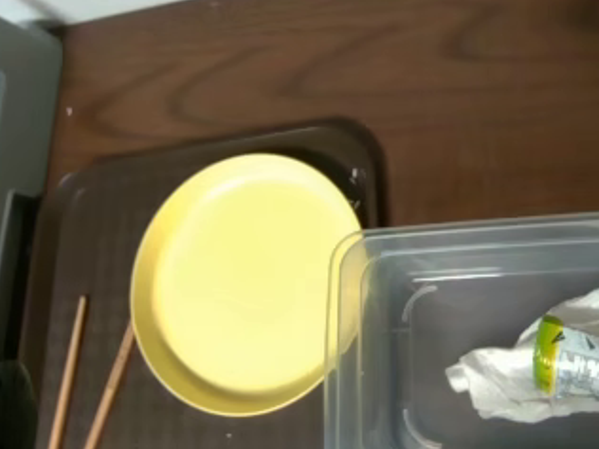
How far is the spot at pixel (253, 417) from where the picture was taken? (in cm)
43.4 centimeters
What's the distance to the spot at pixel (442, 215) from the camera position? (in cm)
42.0 centimeters
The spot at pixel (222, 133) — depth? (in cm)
50.7 centimeters
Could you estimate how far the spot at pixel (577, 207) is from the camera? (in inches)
15.2 inches
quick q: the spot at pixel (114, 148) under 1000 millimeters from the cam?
Yes
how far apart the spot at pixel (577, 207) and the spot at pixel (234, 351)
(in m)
0.254 meters
